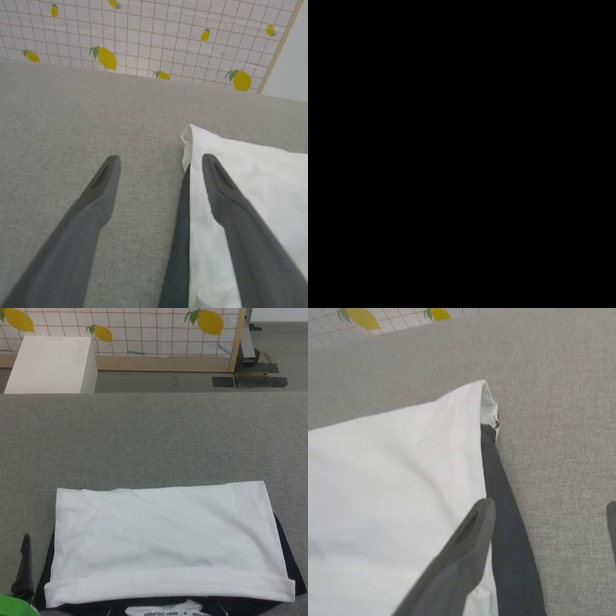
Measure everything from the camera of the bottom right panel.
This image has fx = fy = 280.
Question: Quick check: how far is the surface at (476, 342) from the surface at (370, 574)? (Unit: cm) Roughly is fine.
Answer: 25 centimeters

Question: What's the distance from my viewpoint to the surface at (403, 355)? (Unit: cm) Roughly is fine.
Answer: 37 centimeters

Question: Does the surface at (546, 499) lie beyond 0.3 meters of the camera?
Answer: no

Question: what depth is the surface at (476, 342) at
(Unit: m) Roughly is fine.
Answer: 0.33 meters

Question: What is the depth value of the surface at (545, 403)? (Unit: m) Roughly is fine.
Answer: 0.24 meters

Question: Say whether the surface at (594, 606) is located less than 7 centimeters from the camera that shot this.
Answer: no

